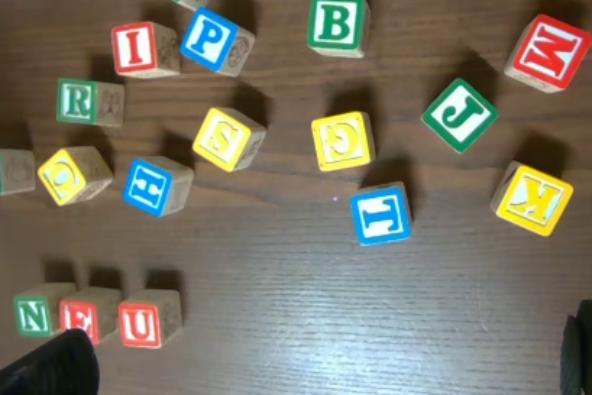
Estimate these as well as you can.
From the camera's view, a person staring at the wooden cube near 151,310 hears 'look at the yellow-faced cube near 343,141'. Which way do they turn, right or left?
Right.

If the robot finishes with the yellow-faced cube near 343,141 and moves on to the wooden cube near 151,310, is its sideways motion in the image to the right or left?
Left.

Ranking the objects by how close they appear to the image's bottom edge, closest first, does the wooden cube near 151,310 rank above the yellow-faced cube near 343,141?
Yes.

